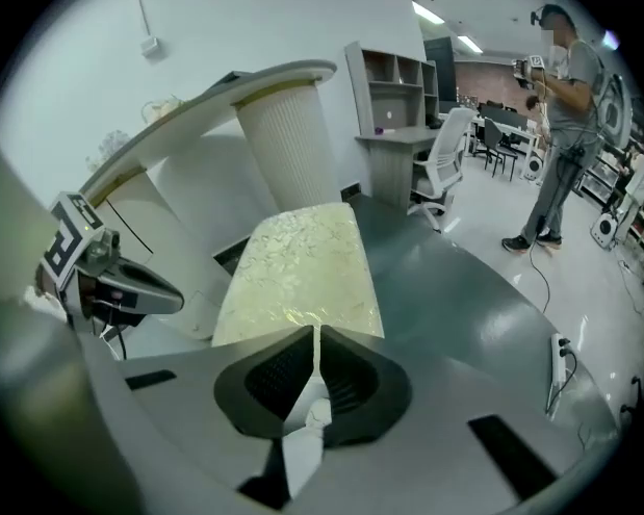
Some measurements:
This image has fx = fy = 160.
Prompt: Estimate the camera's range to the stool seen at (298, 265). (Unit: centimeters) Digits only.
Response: 24.5

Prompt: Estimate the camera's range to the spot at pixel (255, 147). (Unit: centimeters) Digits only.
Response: 41.3

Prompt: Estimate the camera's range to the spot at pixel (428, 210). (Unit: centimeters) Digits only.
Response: 111.6

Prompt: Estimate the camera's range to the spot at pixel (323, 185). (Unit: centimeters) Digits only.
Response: 51.4

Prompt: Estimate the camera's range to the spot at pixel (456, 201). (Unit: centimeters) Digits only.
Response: 131.2

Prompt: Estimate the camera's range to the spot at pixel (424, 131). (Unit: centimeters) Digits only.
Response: 76.1

